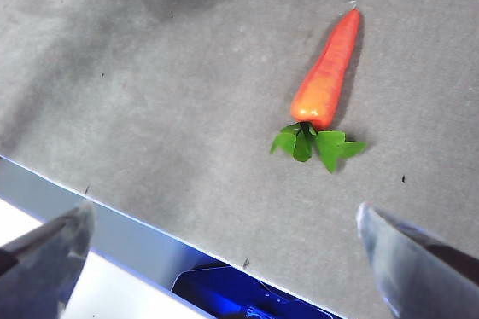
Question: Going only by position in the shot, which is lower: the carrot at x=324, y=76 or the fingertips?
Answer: The fingertips.

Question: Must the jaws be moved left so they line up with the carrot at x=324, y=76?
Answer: No

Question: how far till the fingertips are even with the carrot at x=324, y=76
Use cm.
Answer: Approximately 25.2 centimetres.

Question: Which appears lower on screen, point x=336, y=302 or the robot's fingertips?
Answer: Point x=336, y=302.

